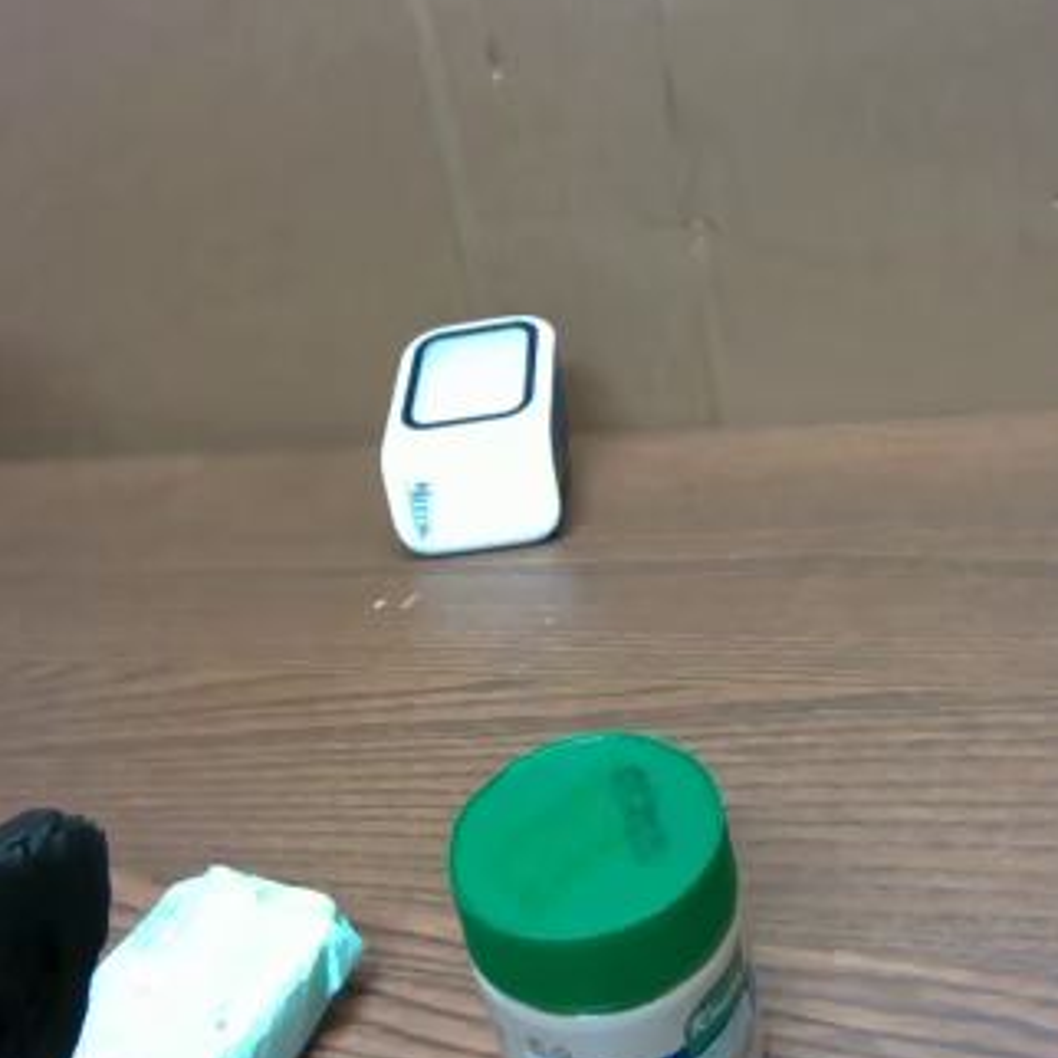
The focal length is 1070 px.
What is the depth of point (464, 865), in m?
0.24
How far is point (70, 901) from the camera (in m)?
0.09
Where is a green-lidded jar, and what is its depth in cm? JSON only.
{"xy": [593, 846], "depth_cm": 24.1}
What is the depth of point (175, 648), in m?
0.52
